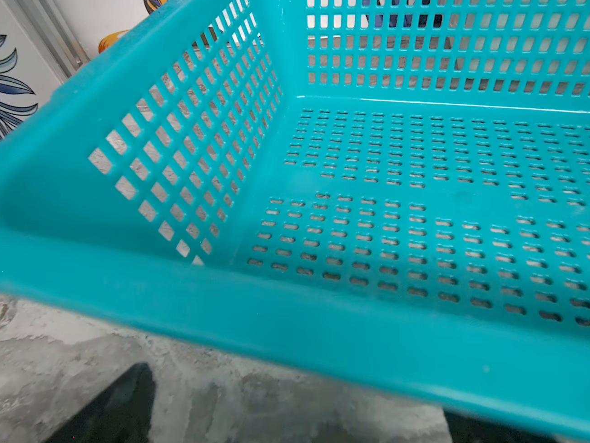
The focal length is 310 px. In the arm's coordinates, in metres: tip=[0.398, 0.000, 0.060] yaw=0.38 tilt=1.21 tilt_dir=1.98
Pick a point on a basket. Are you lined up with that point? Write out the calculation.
Basket: at (394, 172)
Going straight down, the gripper lands at: (309, 415)
Error right in the image ≈ 0.061 m
Error up in the image ≈ 0.131 m
Image right, in the arm's axes = (cos(yaw), sin(yaw)) = (cos(0.38), sin(0.38)) = (0.929, 0.371)
Image up, in the arm's axes = (-sin(yaw), cos(yaw)) = (-0.371, 0.929)
Move = error right × image right + error up × image up = 0.061 × (0.929, 0.371) + 0.131 × (-0.371, 0.929) = (0.008, 0.144) m
Goal = tip + move = (0.398, 0.000) + (0.008, 0.144) = (0.406, 0.144) m
Distance to move = √(0.008² + 0.144²) = 0.144 m
Lined up (within 0.02 m)? 0.144 ≥ 0.02, so no
